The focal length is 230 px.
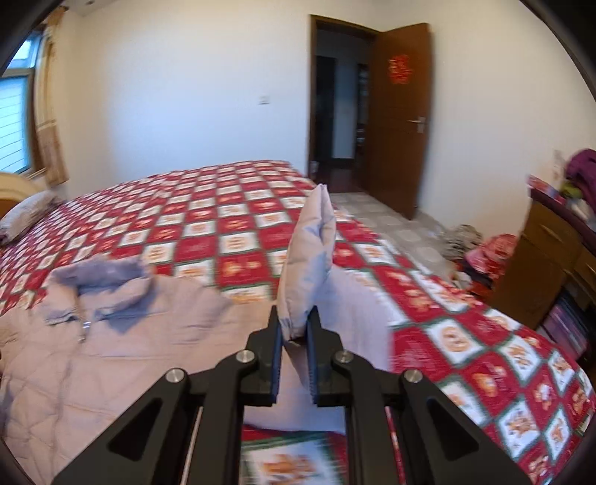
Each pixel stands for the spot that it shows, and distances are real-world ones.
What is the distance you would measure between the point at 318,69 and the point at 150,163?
2.86 m

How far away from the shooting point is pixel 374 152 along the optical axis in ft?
7.79

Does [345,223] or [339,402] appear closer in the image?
[339,402]

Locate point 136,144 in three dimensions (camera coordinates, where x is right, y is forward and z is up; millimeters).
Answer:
(-1436, 1582, 1021)

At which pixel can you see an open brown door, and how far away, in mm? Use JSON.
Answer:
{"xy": [402, 119], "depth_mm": 1748}

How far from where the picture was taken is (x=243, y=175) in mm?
1039

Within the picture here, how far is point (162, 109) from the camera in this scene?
151.2 centimetres

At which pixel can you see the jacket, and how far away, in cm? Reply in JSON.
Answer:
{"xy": [149, 336], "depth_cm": 23.5}

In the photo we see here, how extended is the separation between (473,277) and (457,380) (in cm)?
124.8

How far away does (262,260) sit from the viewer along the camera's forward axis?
443 mm

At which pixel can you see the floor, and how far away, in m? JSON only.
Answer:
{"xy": [428, 247], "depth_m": 1.624}

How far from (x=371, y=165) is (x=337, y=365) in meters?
2.85

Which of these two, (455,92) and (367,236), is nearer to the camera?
(367,236)

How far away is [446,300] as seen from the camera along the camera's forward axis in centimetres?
33.3

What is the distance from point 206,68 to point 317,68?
211.2 centimetres

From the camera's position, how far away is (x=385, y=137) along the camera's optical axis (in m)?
2.10

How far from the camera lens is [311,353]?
0.265 ft

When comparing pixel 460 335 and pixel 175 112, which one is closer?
pixel 460 335

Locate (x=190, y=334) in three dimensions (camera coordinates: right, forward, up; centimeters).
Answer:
(-12.2, 24.5, -9.7)

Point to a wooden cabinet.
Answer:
[551,254]

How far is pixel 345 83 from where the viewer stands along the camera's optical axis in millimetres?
3047
